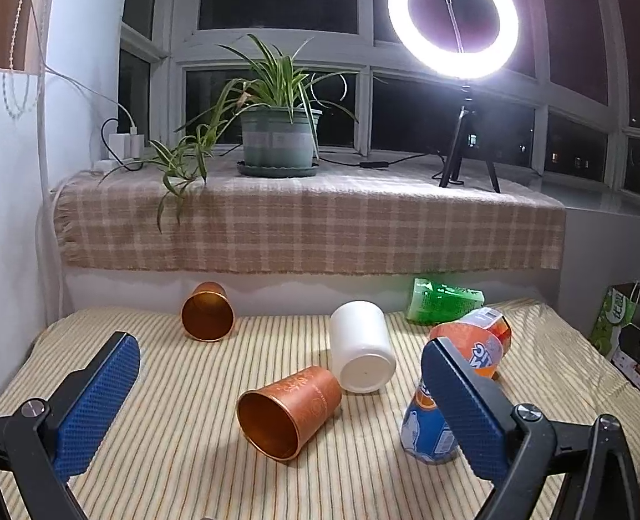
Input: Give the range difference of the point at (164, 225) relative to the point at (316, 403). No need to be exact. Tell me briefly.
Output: By about 7 inches.
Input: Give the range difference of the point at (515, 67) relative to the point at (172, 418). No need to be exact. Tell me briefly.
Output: By about 34 inches.
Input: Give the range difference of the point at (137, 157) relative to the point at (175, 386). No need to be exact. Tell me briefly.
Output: By about 11 inches.
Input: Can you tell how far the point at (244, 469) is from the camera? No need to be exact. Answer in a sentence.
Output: That's 10 inches.
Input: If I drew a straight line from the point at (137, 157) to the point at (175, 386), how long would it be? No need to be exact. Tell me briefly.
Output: Around 20 inches.
